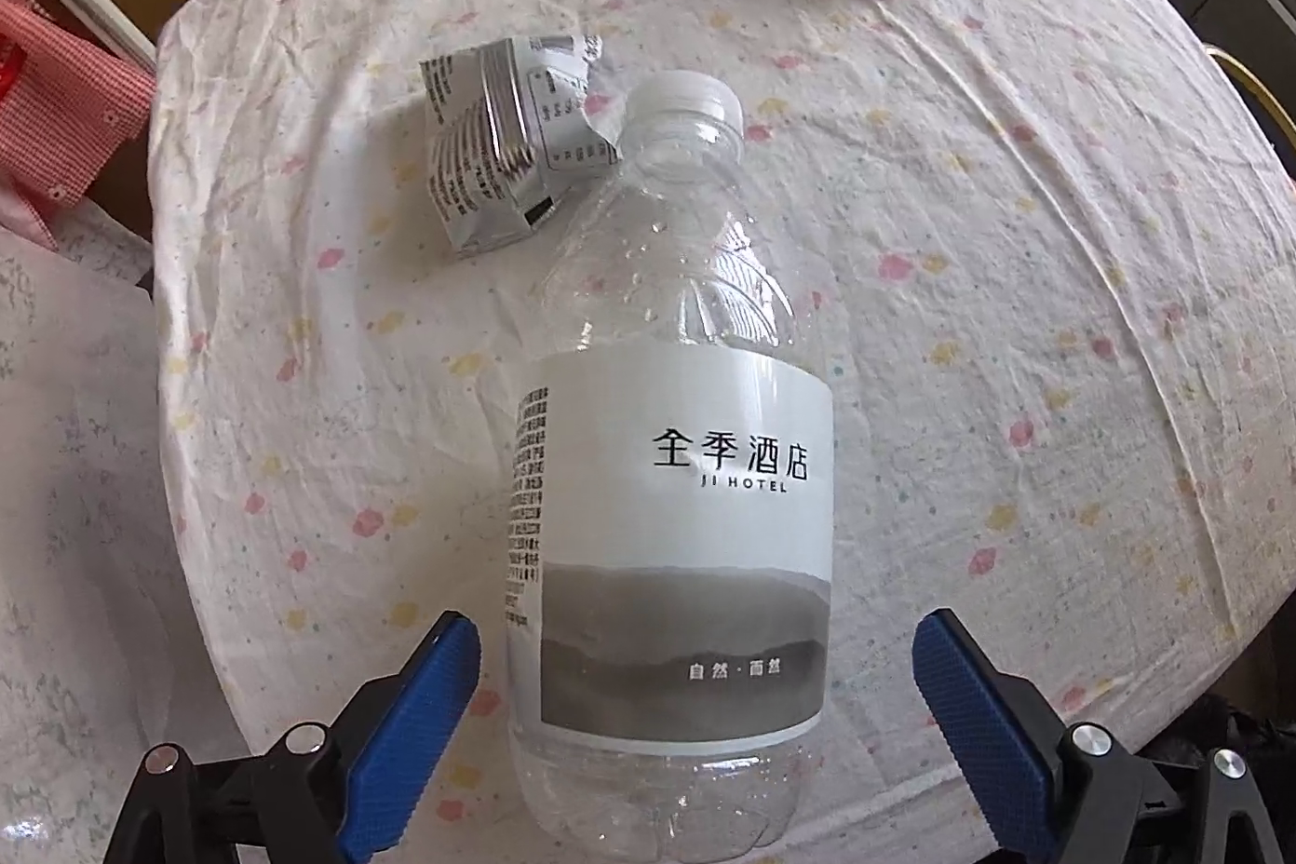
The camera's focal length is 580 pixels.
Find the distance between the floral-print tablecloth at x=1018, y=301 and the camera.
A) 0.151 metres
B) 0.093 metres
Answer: A
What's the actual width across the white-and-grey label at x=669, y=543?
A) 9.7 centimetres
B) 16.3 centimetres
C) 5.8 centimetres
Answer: C
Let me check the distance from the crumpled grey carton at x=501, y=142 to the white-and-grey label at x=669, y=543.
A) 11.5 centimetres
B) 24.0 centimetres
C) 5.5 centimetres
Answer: A
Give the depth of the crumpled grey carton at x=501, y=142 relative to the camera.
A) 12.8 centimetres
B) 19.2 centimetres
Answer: A
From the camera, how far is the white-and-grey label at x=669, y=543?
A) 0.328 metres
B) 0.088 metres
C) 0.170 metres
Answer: B
